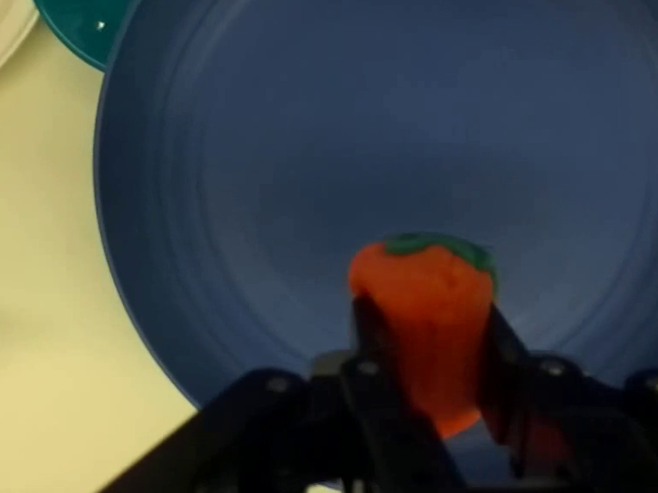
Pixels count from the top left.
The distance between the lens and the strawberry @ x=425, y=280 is 15.3 centimetres.
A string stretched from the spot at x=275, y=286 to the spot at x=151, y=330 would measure 5.6 centimetres.
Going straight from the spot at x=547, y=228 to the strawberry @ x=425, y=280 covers 13.3 centimetres.
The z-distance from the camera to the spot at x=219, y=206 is 26.7 centimetres.
